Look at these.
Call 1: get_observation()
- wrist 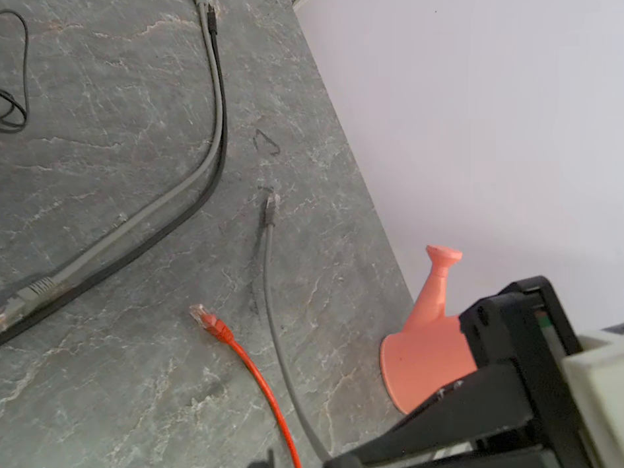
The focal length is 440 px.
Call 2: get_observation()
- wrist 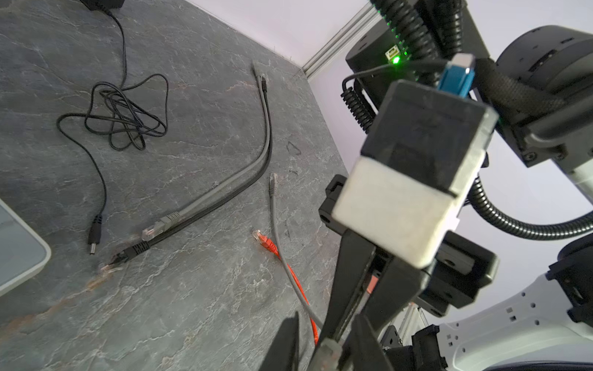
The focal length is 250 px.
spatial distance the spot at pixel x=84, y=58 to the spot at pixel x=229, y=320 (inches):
13
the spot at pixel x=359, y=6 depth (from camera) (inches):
29
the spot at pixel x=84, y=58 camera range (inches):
12
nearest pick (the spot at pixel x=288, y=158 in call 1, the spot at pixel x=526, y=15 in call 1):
spot at pixel x=288, y=158 in call 1
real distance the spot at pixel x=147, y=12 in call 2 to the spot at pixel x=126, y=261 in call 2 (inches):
15
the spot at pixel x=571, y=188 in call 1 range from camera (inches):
26
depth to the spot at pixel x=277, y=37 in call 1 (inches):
26
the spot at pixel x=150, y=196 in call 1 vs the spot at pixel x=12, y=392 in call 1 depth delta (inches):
5
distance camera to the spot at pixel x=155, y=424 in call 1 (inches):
12
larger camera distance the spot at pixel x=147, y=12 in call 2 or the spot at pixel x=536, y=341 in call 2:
spot at pixel x=147, y=12 in call 2
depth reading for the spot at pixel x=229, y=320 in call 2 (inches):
12
